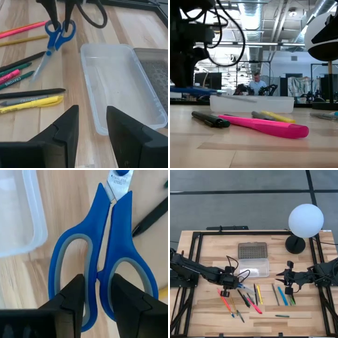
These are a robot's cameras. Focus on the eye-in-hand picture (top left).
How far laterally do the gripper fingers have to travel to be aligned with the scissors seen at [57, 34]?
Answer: 5.9 centimeters left or so.
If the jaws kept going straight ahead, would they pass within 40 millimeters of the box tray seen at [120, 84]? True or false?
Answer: False
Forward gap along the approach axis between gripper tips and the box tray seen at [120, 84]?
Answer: Estimated 22.8 centimeters.
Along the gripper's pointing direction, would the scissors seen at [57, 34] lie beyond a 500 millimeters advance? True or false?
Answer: False
